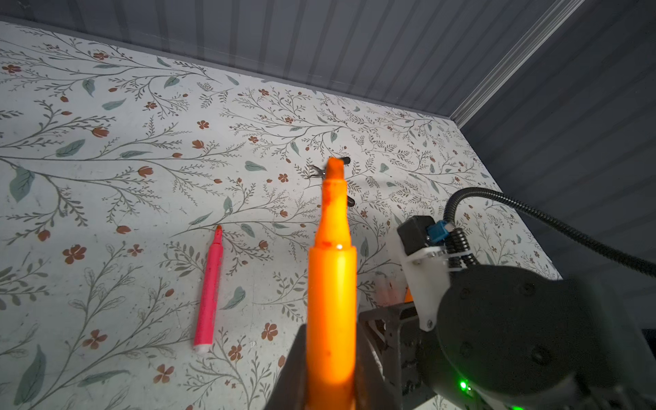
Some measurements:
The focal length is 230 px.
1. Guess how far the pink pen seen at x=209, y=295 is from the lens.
23.0 centimetres
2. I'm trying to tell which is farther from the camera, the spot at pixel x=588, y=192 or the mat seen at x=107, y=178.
the spot at pixel x=588, y=192
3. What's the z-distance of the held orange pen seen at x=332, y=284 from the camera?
6.7 centimetres
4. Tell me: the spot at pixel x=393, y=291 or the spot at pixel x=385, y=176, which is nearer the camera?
the spot at pixel x=393, y=291
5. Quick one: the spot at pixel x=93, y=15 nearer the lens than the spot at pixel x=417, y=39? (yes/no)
yes
